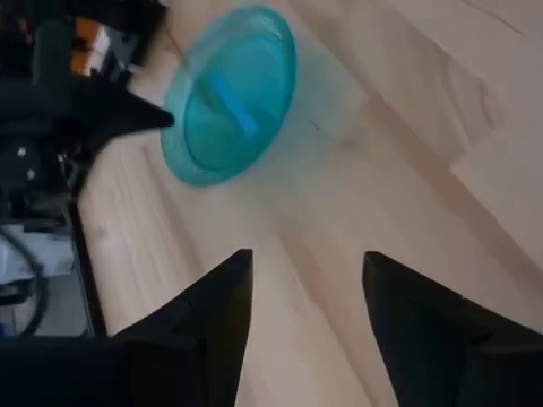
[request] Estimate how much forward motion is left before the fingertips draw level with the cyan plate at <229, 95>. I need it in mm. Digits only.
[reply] 266
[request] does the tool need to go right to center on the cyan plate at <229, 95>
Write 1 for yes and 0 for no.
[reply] 0
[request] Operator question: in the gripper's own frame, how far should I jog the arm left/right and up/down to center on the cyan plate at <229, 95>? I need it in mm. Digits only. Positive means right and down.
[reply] -62, -36
